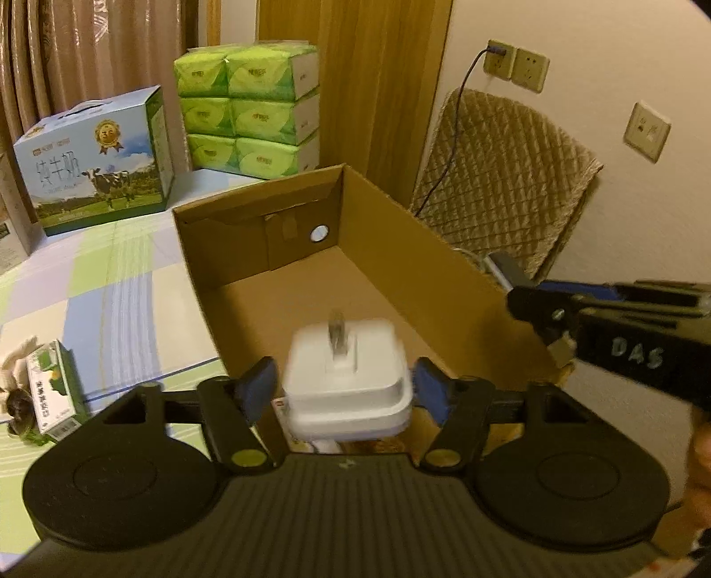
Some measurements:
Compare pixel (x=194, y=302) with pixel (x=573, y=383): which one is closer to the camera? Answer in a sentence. It's pixel (x=194, y=302).
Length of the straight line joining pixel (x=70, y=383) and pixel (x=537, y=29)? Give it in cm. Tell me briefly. Roughly 98.7 cm.
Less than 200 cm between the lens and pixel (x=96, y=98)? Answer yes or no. yes
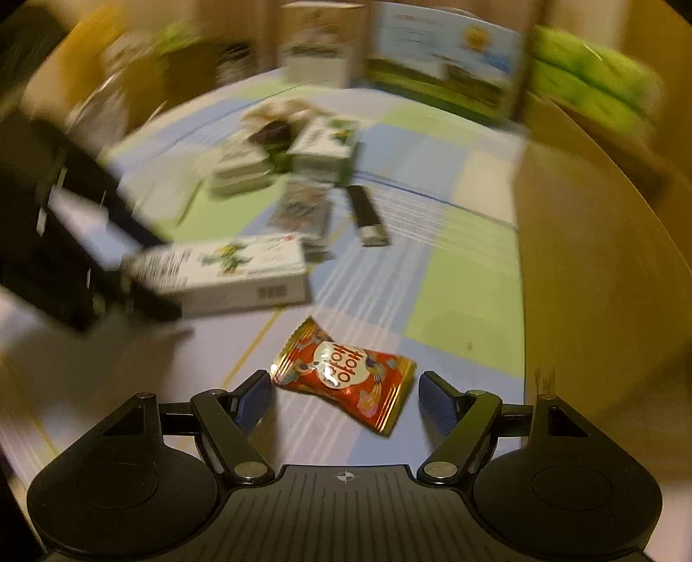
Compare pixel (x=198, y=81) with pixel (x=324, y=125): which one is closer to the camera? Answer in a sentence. It's pixel (x=324, y=125).
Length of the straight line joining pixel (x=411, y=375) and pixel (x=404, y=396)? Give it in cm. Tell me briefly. Roughly 1.2 cm.
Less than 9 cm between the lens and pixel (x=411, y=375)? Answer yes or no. no
